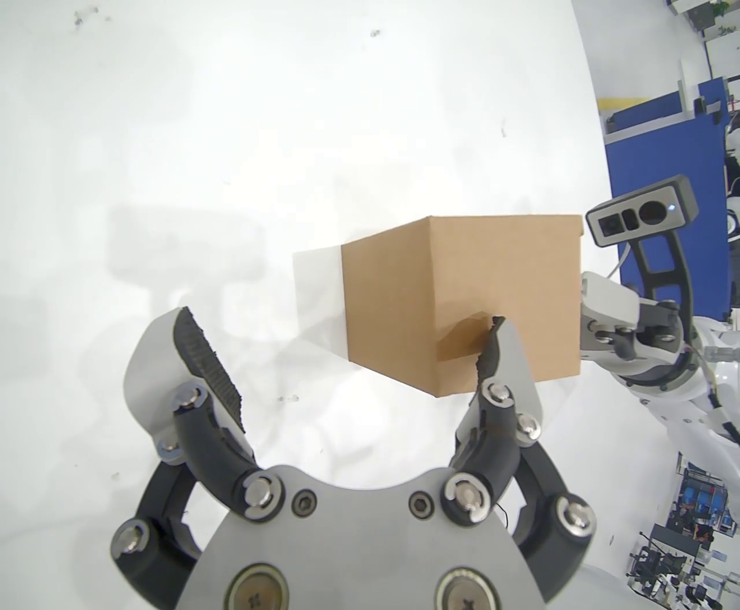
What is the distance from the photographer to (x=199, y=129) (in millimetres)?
137

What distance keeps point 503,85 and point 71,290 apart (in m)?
0.388

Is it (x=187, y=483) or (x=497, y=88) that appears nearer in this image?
(x=187, y=483)

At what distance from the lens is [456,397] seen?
255 mm

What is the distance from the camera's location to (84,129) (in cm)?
11.2

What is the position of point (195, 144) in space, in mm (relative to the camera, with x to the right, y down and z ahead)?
(-85, -85, 137)

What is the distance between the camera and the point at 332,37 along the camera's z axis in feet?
0.563

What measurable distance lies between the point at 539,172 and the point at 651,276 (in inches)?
6.57

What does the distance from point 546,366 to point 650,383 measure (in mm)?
163

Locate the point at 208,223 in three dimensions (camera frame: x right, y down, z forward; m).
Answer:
(-0.079, -0.046, 0.143)

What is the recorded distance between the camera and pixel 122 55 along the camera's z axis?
0.116 m

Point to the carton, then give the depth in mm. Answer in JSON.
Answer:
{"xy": [490, 279], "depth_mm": 121}

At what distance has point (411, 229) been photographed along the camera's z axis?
0.127 m

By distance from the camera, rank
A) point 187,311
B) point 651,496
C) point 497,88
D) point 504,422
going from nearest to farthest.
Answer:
point 504,422, point 187,311, point 497,88, point 651,496

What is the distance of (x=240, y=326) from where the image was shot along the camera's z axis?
154 mm

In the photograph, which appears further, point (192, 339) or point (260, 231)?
point (260, 231)

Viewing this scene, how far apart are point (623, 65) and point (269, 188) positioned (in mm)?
4134

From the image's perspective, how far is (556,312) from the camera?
0.129 m
